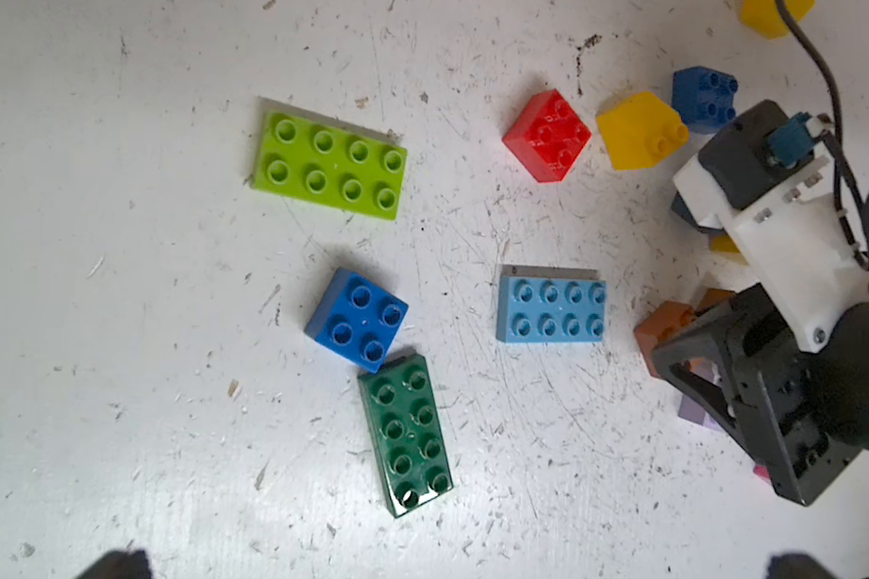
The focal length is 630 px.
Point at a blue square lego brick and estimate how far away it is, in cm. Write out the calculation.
Position in the image: (358, 318)
Opposite edges: (322, 299), (393, 340)
Apparent size = √((393 − 322)² + (340 − 299)²) = 82 px
Actual size ≈ 3.5 cm
Depth = focal length × actual size / apparent size = 630 × 3.5 / 82 = 26.9 cm
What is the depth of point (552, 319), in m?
0.324
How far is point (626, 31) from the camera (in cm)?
35.9
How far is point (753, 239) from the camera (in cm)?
27.3
